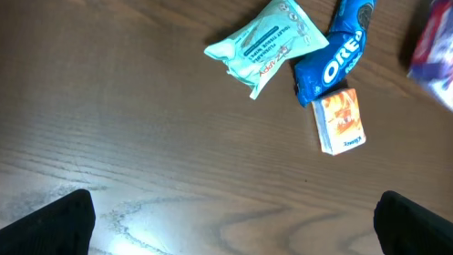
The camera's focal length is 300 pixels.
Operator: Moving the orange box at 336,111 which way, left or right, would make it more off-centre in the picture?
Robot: Right.
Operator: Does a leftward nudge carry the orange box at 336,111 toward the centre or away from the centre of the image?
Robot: Toward the centre.
